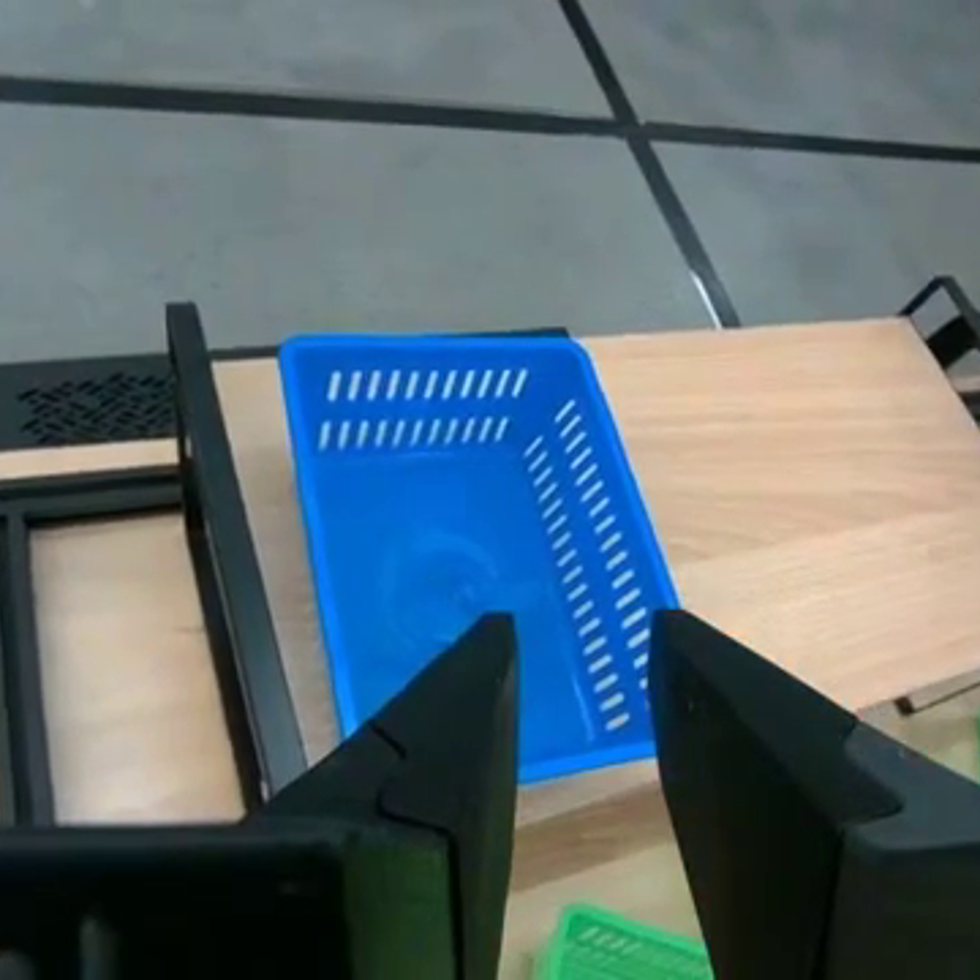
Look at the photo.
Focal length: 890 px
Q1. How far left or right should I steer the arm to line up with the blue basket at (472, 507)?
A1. Left 2.2 centimeters.

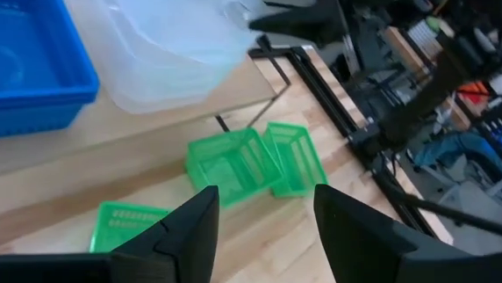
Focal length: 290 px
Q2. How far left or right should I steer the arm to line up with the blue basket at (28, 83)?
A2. Left 19.3 centimeters.

